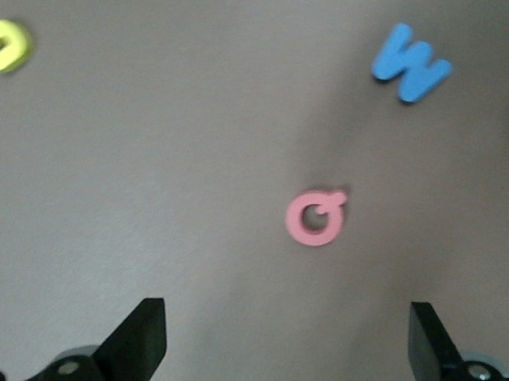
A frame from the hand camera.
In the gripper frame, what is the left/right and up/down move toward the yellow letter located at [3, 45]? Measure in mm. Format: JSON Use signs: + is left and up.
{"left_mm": 168, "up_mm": 125}
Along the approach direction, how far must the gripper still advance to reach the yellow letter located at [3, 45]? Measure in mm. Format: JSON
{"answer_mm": 83}
